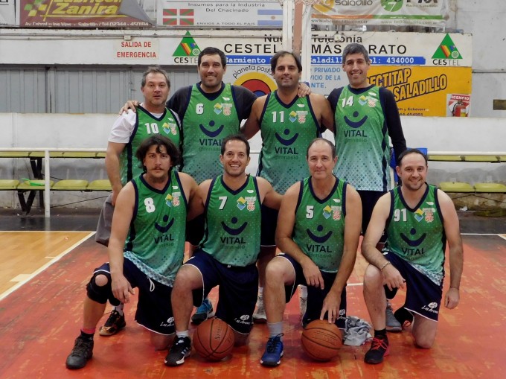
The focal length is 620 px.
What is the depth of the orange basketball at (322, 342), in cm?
333.2
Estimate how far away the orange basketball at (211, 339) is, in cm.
332.8
